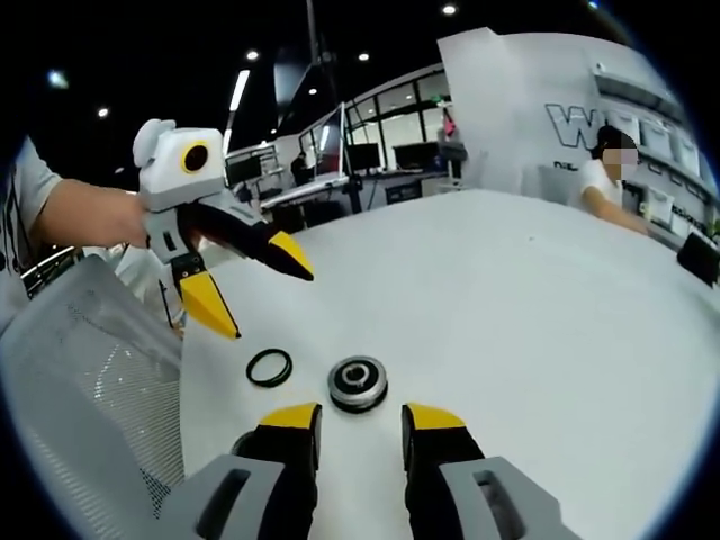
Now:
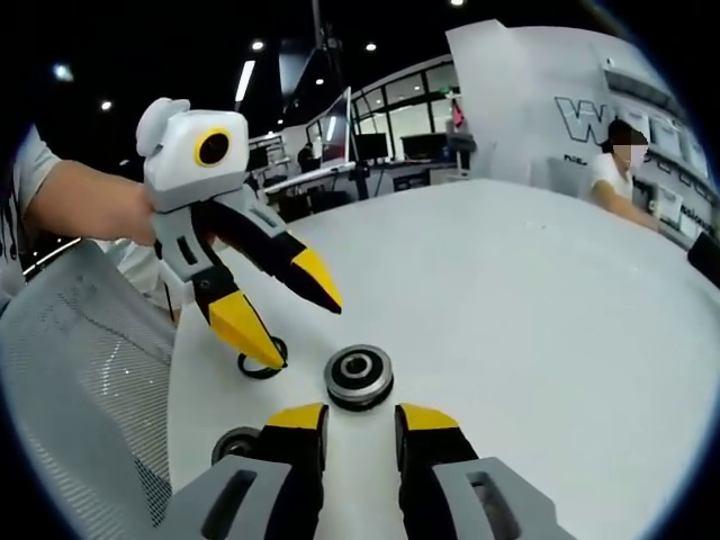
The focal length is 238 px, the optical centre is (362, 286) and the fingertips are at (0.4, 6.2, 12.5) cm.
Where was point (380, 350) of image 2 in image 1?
[376, 360]
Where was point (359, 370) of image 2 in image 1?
[358, 378]
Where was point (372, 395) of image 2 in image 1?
[370, 399]
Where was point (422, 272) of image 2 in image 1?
[414, 286]
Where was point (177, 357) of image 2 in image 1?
[185, 368]
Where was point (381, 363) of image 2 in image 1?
[377, 372]
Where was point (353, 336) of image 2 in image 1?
[351, 348]
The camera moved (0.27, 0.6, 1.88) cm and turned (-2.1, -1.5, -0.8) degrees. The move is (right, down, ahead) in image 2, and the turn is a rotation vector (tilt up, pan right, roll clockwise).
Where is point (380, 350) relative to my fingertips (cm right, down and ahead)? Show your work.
In image 1: (376, 360)
Lens distortion: small
Corrected for the turn = (376, 360) rotated by (2.1, 1.5, 0.8) degrees = (381, 351)
Shift in x = 381 - 380 = 1 px, too small to triangulate
Depth by eye: about 13.9 cm
Right of the camera: about 1.1 cm
Down from the camera: about 3.9 cm
Offset = (right, down, depth) - fingertips = (1.1, 3.9, 13.9) - (0.4, 6.2, 12.5) = (0.7, -2.3, 1.4) cm
Between the fingers? no
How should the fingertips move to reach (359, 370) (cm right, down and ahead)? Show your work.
In image 1: (358, 378)
Lens distortion: small
Corrected for the turn = (358, 378) rotated by (2.1, 1.5, 0.8) degrees = (363, 368)
Shift in x = 363 - 359 = 4 px, too small to triangulate
Depth by eye: about 13.1 cm
Right of the camera: about -0.2 cm
Down from the camera: about 4.9 cm
Offset = (right, down, depth) - fingertips = (-0.2, 4.9, 13.1) - (0.4, 6.2, 12.5) = (-0.6, -1.3, 0.6) cm
Between the fingers? maybe
